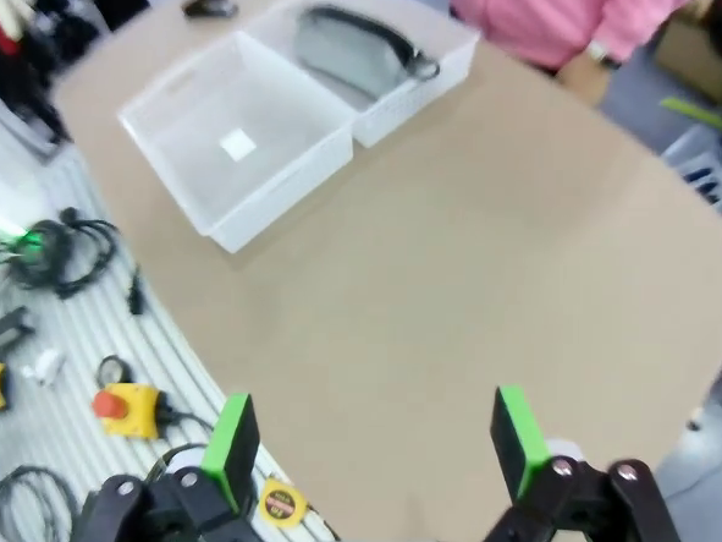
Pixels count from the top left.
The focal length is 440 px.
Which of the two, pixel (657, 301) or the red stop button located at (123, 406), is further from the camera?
the red stop button located at (123, 406)

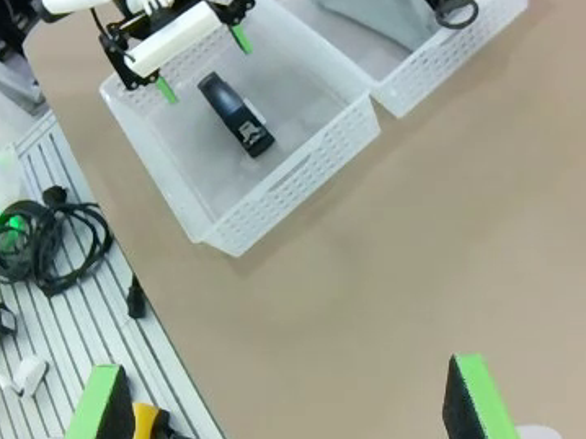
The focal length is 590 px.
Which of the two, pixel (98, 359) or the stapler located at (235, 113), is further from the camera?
pixel (98, 359)

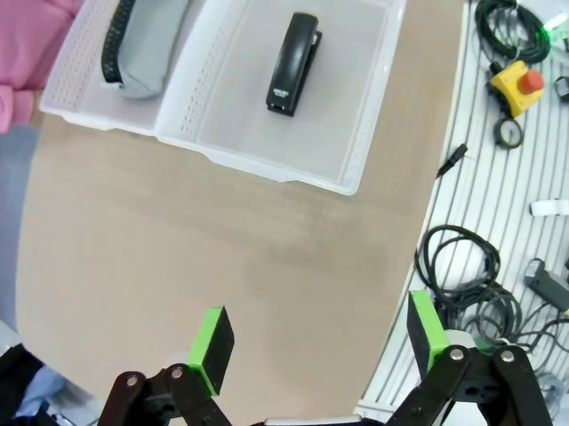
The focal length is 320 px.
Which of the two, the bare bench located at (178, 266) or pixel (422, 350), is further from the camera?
the bare bench located at (178, 266)

